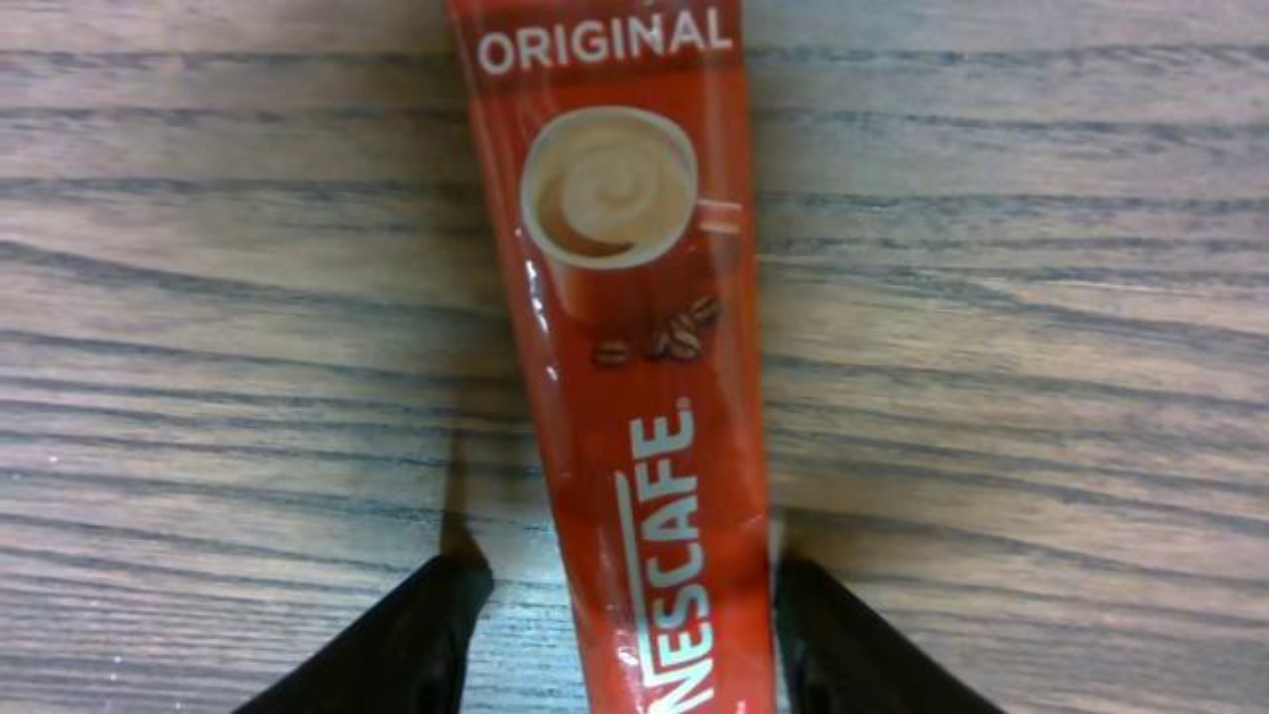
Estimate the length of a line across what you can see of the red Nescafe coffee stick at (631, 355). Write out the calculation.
Real size ~ 2.7 cm
Edges: (524, 362), (758, 347)
Size in the image = sqrt((758 - 524)**2 + (362 - 347)**2) = 234 px
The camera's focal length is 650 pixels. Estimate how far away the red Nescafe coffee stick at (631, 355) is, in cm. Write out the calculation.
Distance from the camera = focal length * real size / size in the image = 650 * 2.7 / 234 = 7.5 cm
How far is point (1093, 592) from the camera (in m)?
0.097
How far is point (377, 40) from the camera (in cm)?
7.2
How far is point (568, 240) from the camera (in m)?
0.067
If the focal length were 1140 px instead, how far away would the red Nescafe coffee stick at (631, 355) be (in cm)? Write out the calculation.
Distance from the camera = focal length * real size / size in the image = 1140 * 2.7 / 234 = 13.2 cm
